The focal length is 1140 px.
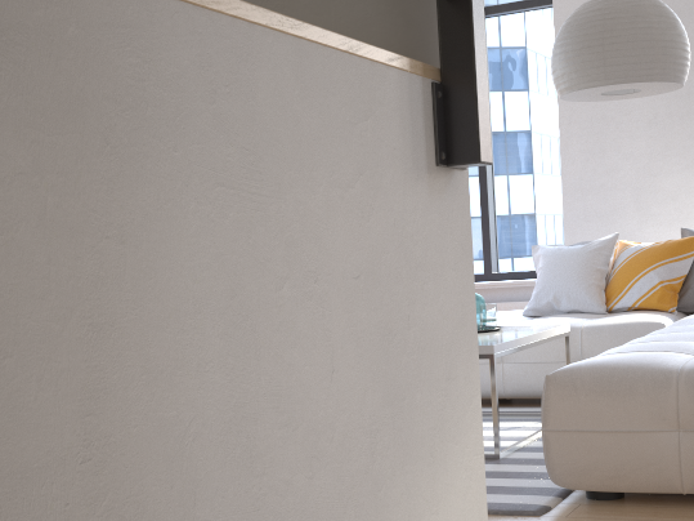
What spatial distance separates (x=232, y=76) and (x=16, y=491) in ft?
1.63

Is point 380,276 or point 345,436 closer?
point 345,436

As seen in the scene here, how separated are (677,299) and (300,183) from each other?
507cm

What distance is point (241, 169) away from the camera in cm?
116

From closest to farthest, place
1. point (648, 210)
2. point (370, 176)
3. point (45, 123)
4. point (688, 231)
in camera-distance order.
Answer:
point (45, 123), point (370, 176), point (688, 231), point (648, 210)

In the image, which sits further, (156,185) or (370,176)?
(370,176)

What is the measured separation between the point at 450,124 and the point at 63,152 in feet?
2.80

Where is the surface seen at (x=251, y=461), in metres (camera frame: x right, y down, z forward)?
(-0.10, 0.20, 1.14)

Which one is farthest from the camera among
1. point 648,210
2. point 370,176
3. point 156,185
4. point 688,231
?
point 648,210

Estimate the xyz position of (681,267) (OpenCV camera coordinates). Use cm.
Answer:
(176, 4, 606)

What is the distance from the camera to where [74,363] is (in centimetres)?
91

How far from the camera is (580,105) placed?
7467 mm

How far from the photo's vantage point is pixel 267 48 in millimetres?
1228

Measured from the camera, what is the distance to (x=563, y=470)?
3.48 metres

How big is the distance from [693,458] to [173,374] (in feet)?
8.54

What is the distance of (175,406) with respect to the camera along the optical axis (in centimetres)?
103

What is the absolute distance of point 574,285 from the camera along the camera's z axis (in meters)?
6.26

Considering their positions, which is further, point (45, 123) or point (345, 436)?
point (345, 436)

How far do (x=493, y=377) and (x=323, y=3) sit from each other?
277cm

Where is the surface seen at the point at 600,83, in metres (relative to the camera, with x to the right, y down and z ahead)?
(1.07, -0.75, 4.93)

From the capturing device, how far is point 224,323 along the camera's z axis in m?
1.12

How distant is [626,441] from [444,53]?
6.63ft

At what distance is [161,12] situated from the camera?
106 centimetres
